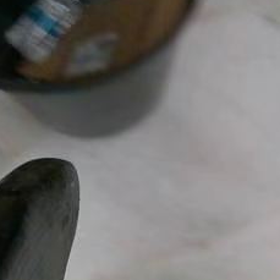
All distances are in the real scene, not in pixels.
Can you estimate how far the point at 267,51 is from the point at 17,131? The vector from the point at 17,131 to the point at 267,51 has a length of 0.383 m.
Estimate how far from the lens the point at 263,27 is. From the viewpoint of this photo, the point at 263,27 is 0.738 m away.
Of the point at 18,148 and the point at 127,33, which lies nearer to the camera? Of the point at 18,148 and the point at 127,33, the shallower in depth is the point at 127,33.
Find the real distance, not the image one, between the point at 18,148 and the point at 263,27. distance from the point at 18,148 to the point at 263,27 is roughly 0.402 m
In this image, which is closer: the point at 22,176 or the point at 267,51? For the point at 22,176 versus the point at 267,51, closer to the camera is the point at 22,176.
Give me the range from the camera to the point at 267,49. From where the picture was taken, the point at 267,49 is about 0.730 m away.
